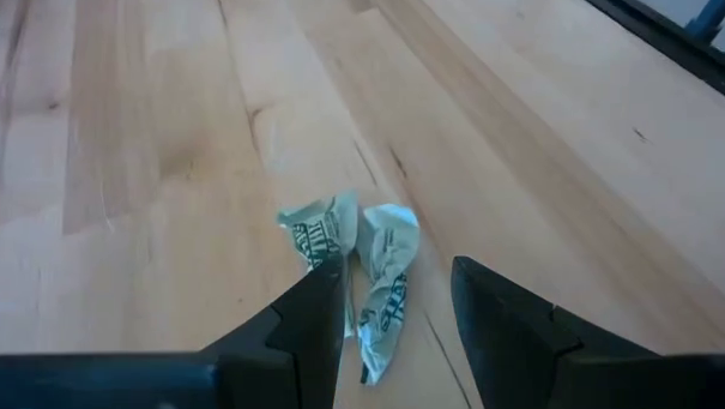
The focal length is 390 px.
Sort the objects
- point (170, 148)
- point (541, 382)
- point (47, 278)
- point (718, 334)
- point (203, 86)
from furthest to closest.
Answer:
point (203, 86) → point (170, 148) → point (47, 278) → point (718, 334) → point (541, 382)

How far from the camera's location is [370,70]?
19.6cm

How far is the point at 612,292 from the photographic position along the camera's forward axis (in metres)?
0.123

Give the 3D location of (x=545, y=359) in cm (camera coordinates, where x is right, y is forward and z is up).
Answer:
(2.9, 6.0, -2.4)

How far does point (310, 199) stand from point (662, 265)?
12.5cm

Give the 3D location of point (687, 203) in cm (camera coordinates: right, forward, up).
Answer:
(11.5, 13.6, 0.0)

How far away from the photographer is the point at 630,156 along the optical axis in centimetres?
15.0

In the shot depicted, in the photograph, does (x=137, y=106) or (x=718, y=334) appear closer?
(x=718, y=334)

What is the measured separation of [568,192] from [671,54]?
0.312 feet

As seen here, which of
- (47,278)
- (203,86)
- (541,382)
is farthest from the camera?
(203,86)

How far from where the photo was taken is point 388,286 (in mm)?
120

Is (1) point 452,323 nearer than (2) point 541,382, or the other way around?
(2) point 541,382

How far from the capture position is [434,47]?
200mm

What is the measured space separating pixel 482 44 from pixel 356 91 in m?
0.070

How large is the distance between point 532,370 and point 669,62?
181 mm

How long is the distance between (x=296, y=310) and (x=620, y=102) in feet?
0.547

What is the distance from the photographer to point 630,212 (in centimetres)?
13.7

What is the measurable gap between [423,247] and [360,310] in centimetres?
3.2

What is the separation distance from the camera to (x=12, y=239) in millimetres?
164

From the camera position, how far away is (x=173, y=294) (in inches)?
5.55

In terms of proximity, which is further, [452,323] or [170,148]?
[170,148]

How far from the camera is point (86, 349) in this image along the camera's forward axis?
0.438ft

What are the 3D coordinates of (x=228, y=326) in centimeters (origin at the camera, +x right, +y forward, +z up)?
(-4.6, 13.2, -4.2)
